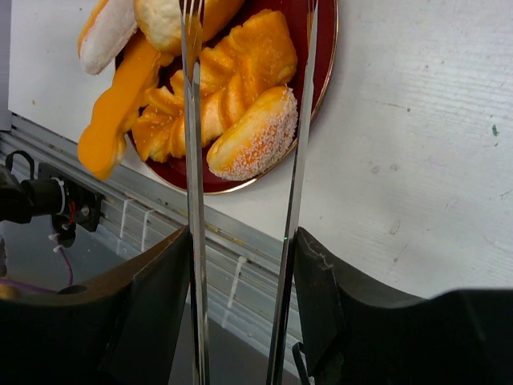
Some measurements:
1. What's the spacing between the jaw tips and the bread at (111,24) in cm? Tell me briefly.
Around 31.5 cm to the bread at (111,24).
